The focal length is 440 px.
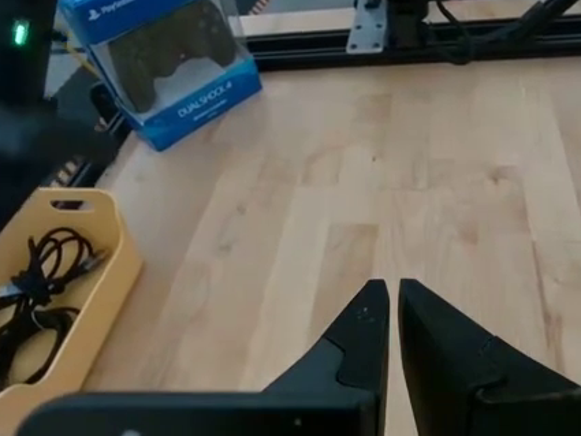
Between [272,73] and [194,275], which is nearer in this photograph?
[194,275]

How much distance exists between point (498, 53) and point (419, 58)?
0.103 m

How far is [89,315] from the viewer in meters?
0.379

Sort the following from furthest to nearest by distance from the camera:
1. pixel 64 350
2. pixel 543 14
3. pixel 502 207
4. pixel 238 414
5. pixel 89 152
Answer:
1. pixel 543 14
2. pixel 502 207
3. pixel 64 350
4. pixel 89 152
5. pixel 238 414

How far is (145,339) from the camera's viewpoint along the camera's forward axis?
1.320 feet

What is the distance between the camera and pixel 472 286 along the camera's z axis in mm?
357

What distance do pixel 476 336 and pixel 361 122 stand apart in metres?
0.485

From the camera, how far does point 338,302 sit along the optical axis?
0.379m

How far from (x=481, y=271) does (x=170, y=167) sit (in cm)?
37.7

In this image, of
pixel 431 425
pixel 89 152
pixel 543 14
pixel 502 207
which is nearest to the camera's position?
pixel 431 425

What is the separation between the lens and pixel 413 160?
1.541ft

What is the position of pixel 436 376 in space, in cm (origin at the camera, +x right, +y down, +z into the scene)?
(2.4, 2.6, 6.9)

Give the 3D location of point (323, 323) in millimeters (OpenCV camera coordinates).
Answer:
(28, 88, 370)

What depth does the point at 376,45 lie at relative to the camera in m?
0.597

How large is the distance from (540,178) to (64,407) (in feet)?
1.523

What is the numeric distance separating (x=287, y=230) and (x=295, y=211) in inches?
1.00

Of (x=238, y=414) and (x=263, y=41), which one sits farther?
(x=263, y=41)

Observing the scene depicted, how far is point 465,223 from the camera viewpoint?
0.401 meters

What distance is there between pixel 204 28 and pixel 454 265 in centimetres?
40.3

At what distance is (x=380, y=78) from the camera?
1.915 ft

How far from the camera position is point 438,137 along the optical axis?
48.5 cm

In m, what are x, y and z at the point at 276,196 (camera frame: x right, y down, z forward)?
(-0.013, -0.023, 0.482)

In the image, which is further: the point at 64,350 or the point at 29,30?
the point at 64,350
